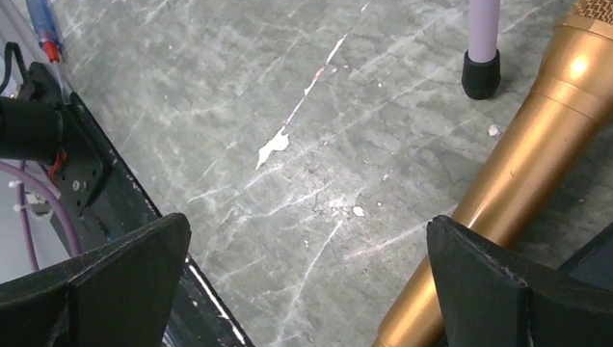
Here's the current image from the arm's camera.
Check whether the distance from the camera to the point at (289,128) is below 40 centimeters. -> Yep.
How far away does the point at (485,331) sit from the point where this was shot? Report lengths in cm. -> 9.5 centimeters.
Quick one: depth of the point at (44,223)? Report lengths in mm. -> 482 millimeters.
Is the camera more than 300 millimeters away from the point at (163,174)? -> Yep.
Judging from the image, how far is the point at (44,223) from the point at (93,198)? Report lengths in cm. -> 10.2 centimeters.
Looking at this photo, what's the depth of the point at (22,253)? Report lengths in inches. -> 20.0 inches.
